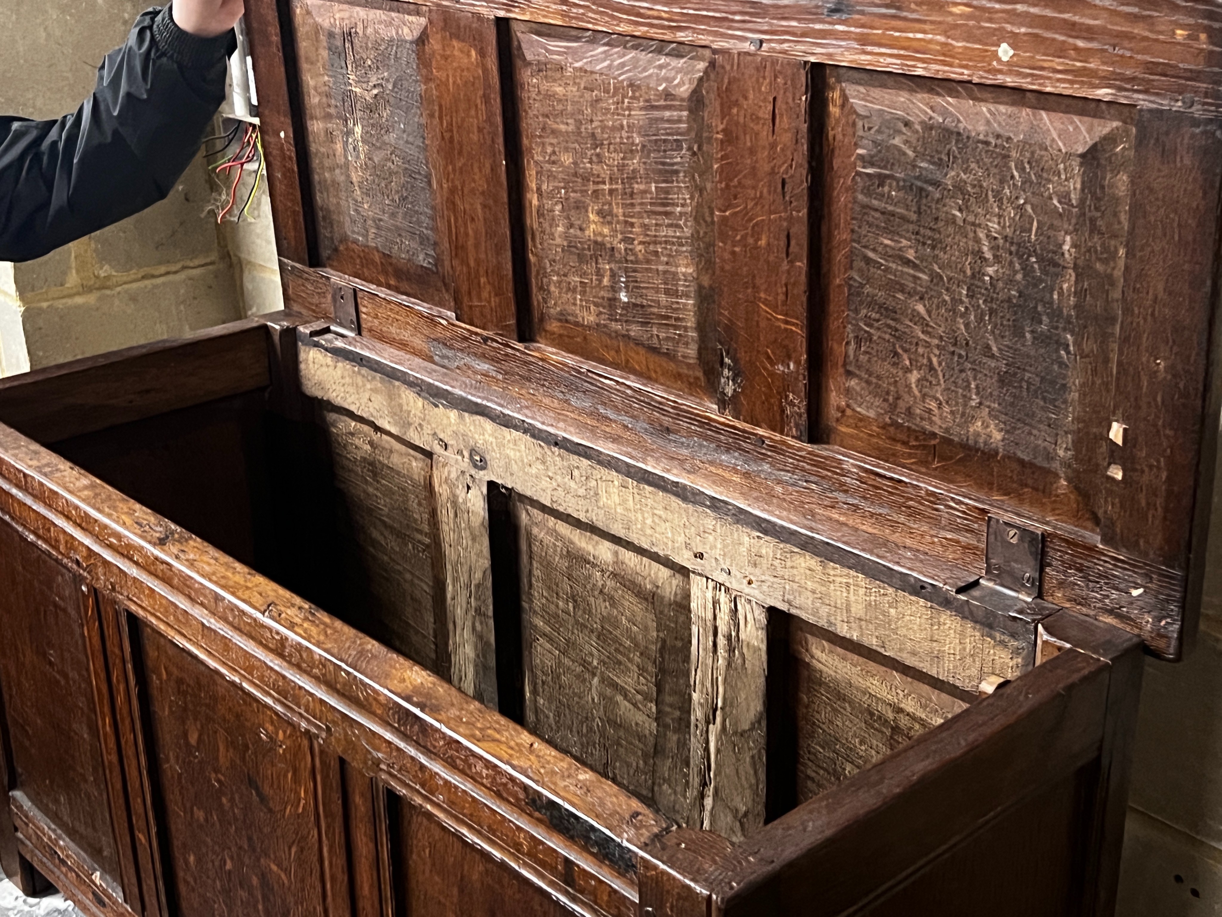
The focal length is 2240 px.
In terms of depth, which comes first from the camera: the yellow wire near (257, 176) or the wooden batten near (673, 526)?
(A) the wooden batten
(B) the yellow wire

A

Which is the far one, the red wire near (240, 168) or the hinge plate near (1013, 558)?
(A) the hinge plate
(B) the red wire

B

